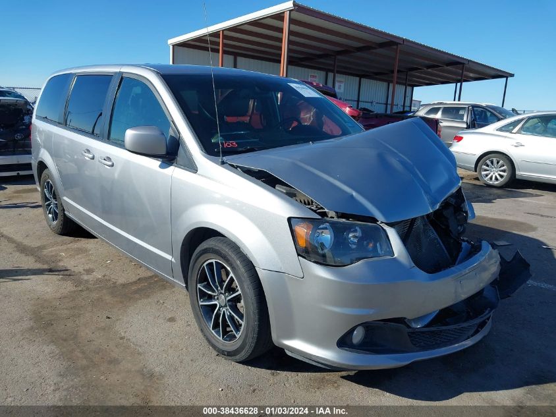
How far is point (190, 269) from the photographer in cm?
280

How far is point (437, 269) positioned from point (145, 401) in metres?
1.78

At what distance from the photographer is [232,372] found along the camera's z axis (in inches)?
101

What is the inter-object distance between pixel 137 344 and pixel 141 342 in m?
0.03

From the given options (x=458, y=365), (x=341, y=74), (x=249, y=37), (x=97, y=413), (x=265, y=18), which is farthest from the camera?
(x=341, y=74)

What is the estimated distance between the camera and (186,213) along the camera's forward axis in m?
2.72

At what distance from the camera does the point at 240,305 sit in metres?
2.64

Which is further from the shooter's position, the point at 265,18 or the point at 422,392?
the point at 265,18

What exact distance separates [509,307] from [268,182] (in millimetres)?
2302

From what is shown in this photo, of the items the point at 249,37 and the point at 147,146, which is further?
the point at 249,37

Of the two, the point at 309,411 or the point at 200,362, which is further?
the point at 200,362

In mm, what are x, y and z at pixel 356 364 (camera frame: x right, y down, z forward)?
(394, 782, 2142)

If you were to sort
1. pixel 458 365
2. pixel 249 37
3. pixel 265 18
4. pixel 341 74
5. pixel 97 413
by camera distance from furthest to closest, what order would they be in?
pixel 341 74 → pixel 249 37 → pixel 265 18 → pixel 458 365 → pixel 97 413

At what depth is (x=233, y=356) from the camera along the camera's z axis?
2.57m

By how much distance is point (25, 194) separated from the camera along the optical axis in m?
7.41

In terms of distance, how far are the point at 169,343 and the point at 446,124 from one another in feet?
36.1

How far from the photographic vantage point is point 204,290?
2743 millimetres

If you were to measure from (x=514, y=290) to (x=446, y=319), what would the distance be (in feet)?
2.96

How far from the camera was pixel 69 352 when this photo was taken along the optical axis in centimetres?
275

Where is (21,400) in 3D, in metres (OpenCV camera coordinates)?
(-1.38, 1.03, 2.31)

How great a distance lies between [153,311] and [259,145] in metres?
1.51

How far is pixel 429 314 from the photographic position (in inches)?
92.5

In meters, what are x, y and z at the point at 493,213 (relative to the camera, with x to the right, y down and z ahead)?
(3.20, 0.08, 6.35)
